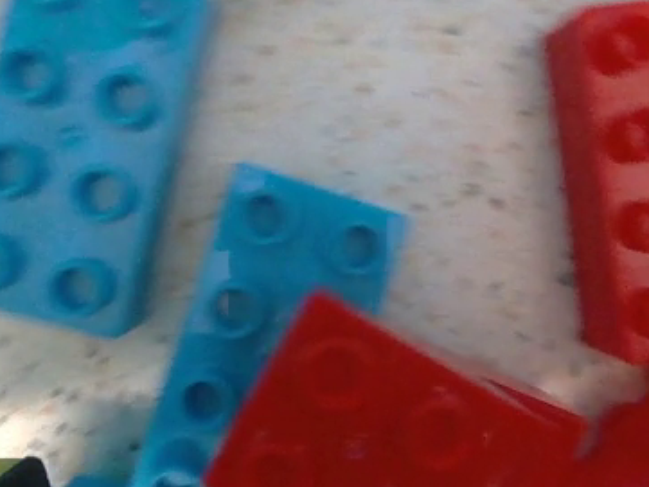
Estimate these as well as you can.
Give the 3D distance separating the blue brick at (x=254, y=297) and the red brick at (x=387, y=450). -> They're about 34 mm apart.
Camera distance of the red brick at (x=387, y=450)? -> Looks like 98 mm.
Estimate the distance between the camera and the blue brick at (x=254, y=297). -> That's 116 mm.
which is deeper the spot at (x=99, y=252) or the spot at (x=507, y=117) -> The spot at (x=507, y=117), I'd say.
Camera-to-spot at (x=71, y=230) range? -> Looks like 117 mm.
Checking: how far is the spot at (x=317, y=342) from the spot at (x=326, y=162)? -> 49 mm
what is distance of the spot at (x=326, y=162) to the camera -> Roughly 138 mm.
